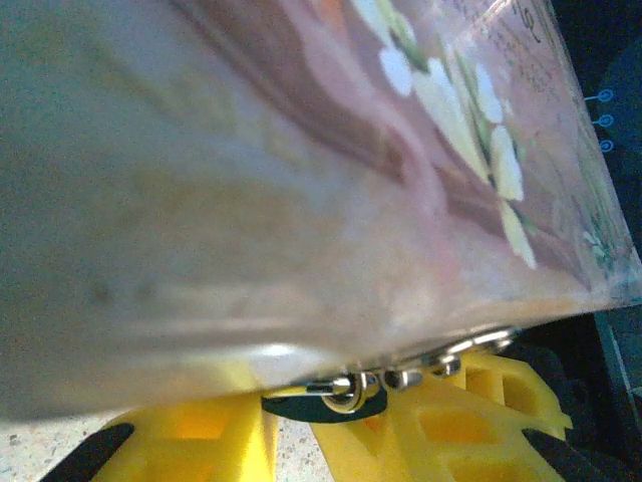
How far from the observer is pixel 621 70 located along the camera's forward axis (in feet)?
1.826

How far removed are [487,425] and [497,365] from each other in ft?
0.174

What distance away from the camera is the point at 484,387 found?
11.0 cm

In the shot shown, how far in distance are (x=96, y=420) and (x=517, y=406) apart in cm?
13.8

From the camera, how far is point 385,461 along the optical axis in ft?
0.249

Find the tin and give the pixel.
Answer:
(300, 181)

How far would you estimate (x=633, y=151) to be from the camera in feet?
1.813

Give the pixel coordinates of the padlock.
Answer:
(366,391)

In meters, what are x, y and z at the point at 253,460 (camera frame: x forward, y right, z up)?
(0.063, -0.011, -0.036)

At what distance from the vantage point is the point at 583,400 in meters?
0.122

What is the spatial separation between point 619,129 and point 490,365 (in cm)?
62.4

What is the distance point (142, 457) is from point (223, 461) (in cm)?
1.3

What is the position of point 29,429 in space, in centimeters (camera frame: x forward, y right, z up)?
(12.1, -9.1, -5.9)

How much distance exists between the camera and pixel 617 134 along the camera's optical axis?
0.562 meters

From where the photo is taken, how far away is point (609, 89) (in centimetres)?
56.6

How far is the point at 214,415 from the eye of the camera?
0.232 ft
